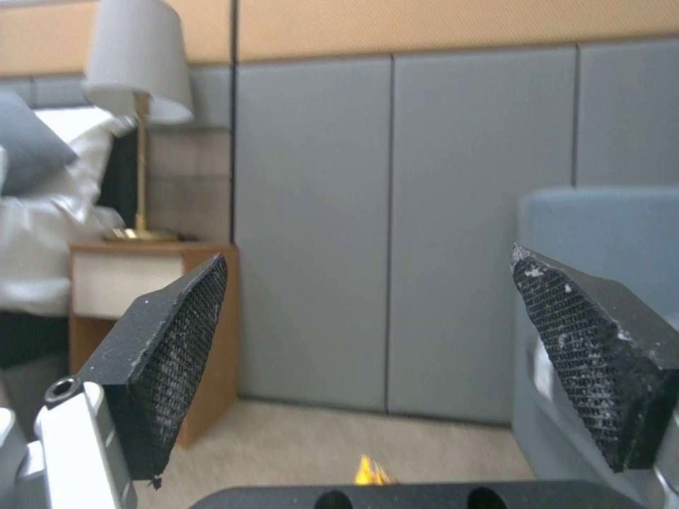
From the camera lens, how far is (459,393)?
1075 mm

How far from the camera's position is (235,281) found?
3.932ft

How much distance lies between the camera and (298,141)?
1.096 m

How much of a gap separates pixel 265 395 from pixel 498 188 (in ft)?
3.028

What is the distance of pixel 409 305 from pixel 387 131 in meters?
0.410

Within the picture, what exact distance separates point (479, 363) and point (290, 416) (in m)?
0.612

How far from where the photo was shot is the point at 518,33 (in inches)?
37.34

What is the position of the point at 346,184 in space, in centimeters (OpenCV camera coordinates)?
(1.9, -16.5, 108.7)

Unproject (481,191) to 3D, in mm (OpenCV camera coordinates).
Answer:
(416, -138, 1009)

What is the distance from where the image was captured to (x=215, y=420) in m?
1.087

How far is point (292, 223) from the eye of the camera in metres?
1.140

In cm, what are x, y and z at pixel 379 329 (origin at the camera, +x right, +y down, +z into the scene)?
(12.7, 18.1, 111.3)

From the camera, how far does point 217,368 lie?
43.33 inches

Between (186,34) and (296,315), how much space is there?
2.617ft

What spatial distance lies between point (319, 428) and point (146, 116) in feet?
3.008

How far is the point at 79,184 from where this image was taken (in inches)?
42.00

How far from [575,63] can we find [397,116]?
0.495m

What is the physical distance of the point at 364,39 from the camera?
3.311 ft
